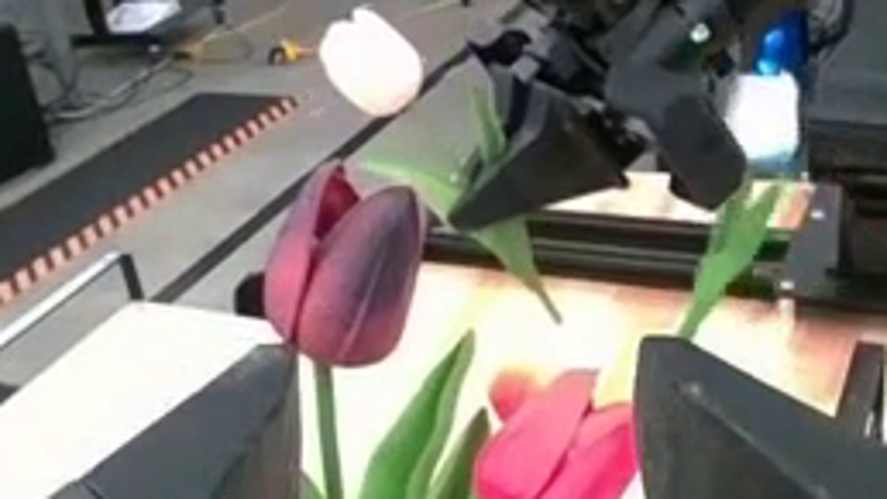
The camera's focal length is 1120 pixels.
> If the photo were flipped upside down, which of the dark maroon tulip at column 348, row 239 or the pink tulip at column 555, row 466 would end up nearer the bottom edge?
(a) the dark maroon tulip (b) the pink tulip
a
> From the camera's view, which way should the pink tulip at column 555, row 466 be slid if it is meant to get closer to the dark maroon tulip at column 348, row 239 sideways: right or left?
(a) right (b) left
b
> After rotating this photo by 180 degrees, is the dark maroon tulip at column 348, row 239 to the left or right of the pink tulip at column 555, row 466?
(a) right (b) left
a
